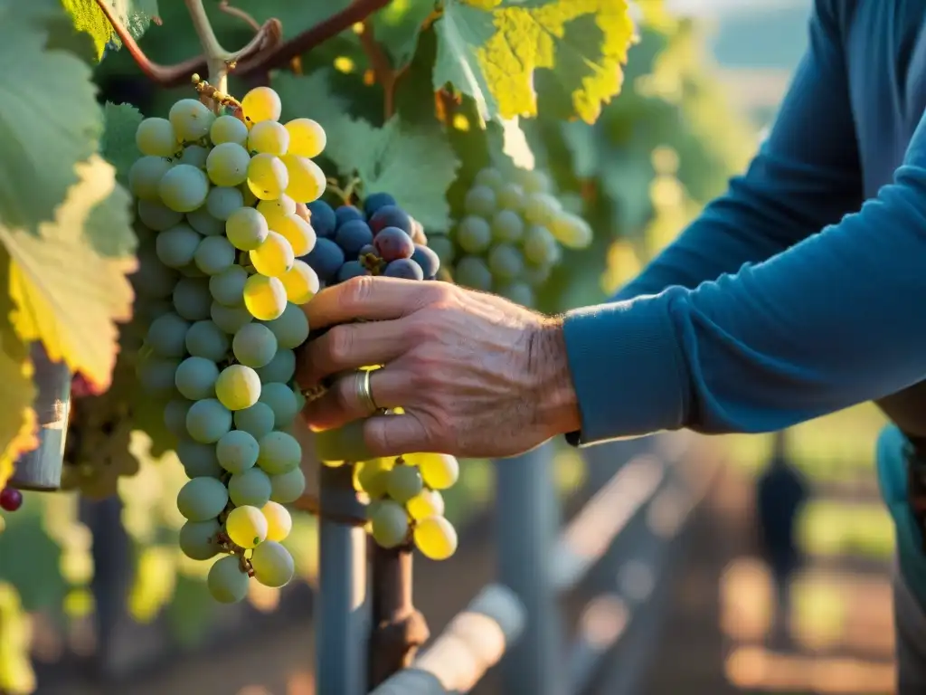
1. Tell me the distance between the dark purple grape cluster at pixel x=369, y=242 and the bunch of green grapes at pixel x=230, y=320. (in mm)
121mm
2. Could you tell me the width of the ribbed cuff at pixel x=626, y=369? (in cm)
7.8cm
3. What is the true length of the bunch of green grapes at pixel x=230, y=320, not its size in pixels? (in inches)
10.1in
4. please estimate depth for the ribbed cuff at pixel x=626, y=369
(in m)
0.933m
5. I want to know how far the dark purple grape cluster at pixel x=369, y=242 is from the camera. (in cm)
91.4cm
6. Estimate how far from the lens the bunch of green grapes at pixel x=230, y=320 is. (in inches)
32.4in
